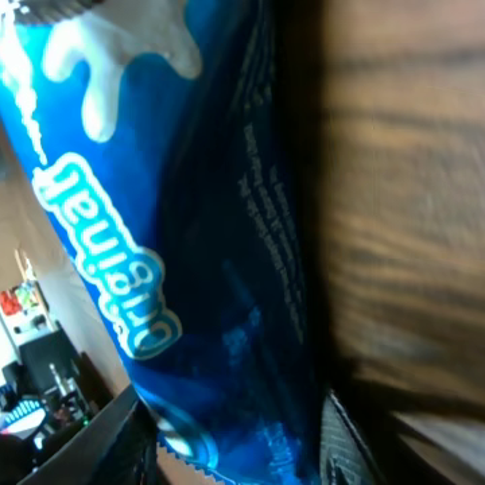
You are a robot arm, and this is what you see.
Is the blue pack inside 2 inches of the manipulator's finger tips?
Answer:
no
